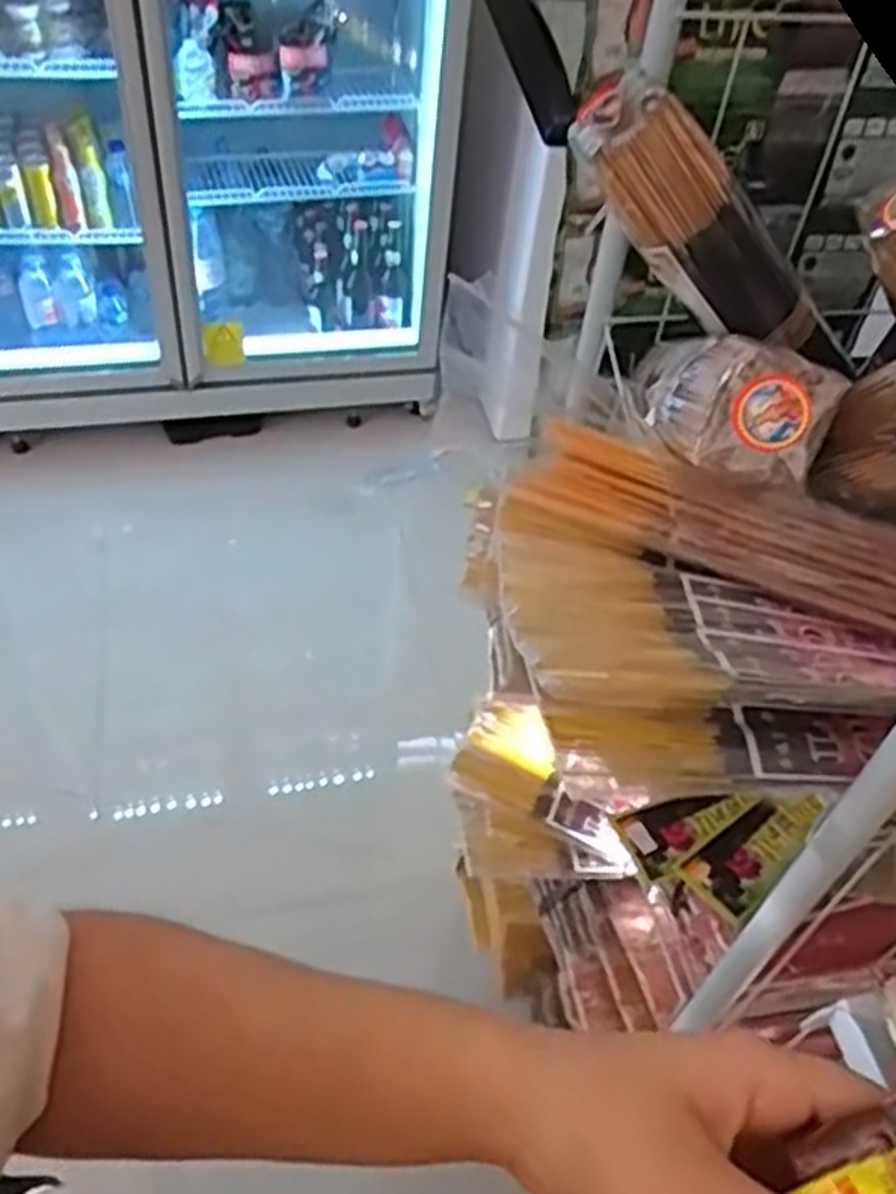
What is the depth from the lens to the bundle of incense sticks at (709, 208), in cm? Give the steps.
Edge pixels: (625, 72), (808, 359)
Actual size across the line of sight ≈ 23.7 cm
Size in the image = √((808 - 625)² + (359 - 72)²) = 340 px
Focal length ≈ 950 px
Depth = focal length × actual size / size in the image = 950 × 23.7 / 340 = 66.2 cm
